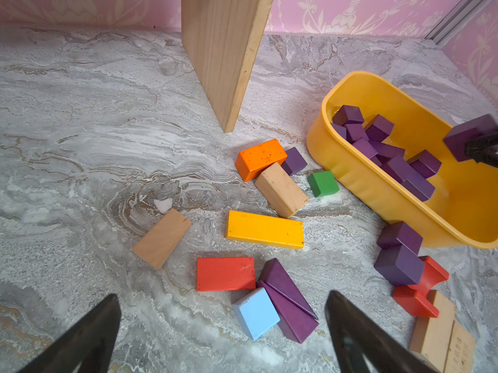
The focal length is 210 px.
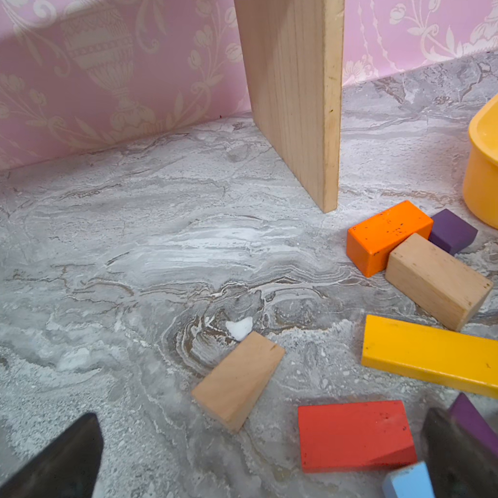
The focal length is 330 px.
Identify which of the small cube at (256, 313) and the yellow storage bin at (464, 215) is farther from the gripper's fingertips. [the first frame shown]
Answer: The yellow storage bin.
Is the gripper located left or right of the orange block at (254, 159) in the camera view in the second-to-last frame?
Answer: Left.
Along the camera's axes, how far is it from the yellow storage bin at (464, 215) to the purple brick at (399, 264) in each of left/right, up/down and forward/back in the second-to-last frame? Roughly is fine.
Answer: 0.13 meters to the left, 0.04 meters down and 0.05 meters back.
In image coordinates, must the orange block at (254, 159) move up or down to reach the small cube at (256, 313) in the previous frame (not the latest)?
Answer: Down.
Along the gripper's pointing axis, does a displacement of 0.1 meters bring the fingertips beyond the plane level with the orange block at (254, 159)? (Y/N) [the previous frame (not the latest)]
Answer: N.
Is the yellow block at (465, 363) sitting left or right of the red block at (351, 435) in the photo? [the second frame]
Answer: Right.
